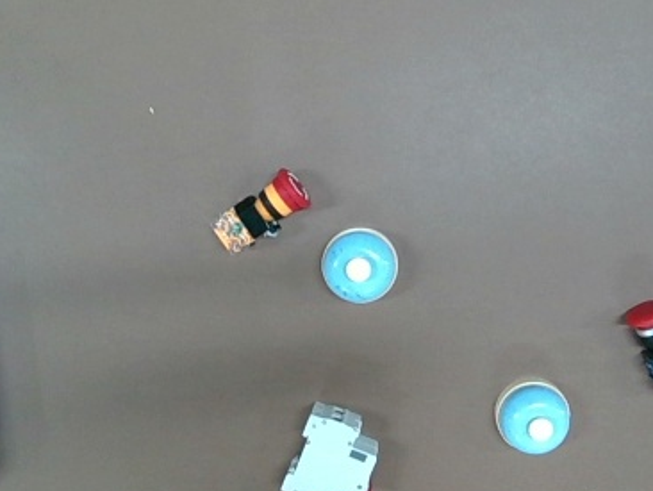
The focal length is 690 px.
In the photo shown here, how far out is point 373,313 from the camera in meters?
0.594

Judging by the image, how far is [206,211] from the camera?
0.601m

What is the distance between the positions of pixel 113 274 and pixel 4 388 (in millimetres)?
146

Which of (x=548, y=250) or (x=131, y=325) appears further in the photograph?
(x=131, y=325)

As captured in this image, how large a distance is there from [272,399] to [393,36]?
0.326m

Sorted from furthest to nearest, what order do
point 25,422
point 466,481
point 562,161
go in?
point 25,422 → point 466,481 → point 562,161

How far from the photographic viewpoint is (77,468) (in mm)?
642

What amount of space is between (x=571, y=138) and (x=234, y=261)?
0.993ft

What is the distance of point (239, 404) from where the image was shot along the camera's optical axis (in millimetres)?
617

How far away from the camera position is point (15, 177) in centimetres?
61.8

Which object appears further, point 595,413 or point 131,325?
point 131,325

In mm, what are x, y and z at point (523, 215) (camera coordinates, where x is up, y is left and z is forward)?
(26, -166, 569)

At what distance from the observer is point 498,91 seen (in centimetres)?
56.0

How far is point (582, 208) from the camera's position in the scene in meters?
0.562

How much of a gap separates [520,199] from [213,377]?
0.307 metres

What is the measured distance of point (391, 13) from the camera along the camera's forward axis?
564 millimetres

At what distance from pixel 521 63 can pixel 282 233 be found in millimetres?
244

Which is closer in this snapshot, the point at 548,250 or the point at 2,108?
the point at 548,250

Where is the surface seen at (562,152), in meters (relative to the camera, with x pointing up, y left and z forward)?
(0.077, -0.197, 0.559)

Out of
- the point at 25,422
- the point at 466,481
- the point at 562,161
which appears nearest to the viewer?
the point at 562,161

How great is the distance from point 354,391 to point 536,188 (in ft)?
0.771

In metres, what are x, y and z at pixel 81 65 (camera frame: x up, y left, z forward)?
(0.149, 0.202, 0.600)

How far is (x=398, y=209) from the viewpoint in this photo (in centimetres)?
58.1
